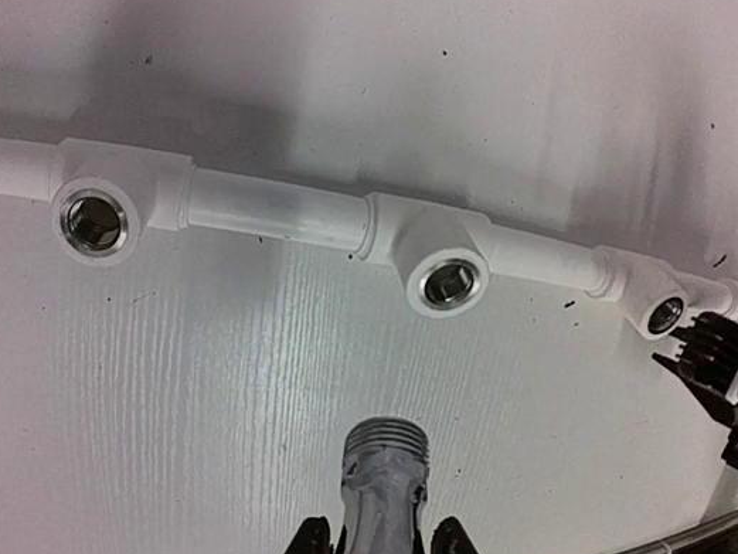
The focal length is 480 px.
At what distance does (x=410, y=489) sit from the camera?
8.1cm

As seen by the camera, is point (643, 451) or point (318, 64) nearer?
point (318, 64)

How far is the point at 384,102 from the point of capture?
0.238 metres

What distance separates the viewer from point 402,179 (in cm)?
24.8

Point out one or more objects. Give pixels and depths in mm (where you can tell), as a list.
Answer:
- water faucet [384, 489]
- sockets [449, 281]: 211 mm
- bench [157, 425]: 236 mm

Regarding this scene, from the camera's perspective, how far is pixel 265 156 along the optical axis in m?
0.227

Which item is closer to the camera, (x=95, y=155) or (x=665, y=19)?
(x=95, y=155)

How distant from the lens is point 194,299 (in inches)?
9.08

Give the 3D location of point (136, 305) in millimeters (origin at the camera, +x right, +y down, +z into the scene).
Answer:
(-116, 14, 223)

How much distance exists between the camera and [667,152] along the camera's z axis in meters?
0.296

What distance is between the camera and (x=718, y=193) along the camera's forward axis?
319mm

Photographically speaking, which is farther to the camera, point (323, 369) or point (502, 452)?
point (502, 452)

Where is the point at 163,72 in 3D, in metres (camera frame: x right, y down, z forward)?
(-0.100, -0.099, 0.206)

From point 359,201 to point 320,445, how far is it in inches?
5.44

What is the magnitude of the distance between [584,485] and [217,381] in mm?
289

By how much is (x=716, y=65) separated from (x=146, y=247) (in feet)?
1.410

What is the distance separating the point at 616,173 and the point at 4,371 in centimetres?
38.8

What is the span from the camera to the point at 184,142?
0.216m
